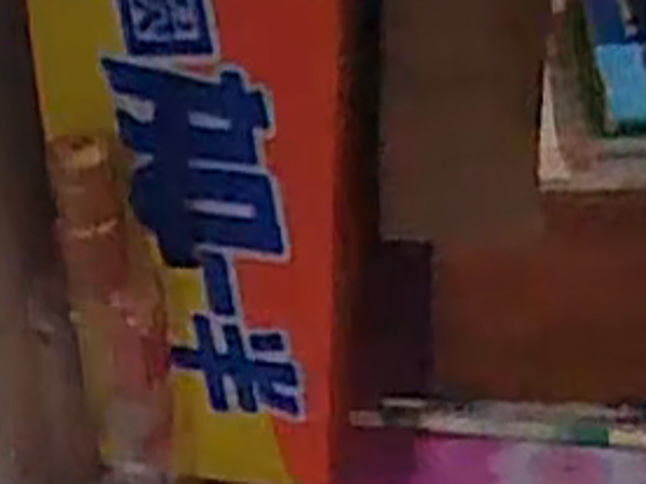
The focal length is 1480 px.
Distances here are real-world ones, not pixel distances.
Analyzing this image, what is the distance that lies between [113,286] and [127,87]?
10.3cm

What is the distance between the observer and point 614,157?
2.980 feet

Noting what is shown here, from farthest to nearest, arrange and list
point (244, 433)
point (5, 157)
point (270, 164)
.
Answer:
1. point (244, 433)
2. point (270, 164)
3. point (5, 157)

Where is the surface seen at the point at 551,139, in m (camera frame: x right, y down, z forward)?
(0.138, -0.062, 0.947)

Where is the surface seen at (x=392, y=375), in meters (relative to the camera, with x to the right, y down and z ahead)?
(0.045, 0.088, 0.988)

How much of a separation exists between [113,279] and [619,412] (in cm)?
38.7

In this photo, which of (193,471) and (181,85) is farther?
(193,471)

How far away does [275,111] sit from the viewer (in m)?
0.771

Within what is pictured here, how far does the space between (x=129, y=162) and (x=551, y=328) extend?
33.1 centimetres

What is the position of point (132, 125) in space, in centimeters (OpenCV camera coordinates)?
(-10.0, -6.2, 77.9)

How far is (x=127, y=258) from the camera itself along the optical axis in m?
0.770

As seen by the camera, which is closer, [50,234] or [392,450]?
[50,234]

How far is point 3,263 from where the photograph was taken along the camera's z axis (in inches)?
29.38

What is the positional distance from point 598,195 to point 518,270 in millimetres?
64

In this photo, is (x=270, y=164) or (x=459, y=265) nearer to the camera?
(x=270, y=164)

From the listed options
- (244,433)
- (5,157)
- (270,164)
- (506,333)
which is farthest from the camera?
(506,333)

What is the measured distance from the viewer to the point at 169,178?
2.578ft

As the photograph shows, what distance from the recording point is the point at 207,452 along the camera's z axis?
0.887 meters

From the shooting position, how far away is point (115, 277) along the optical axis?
77.0cm

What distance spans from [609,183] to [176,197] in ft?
0.890

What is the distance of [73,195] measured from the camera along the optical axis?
739mm

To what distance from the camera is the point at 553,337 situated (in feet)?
3.259

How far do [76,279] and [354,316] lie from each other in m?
0.220
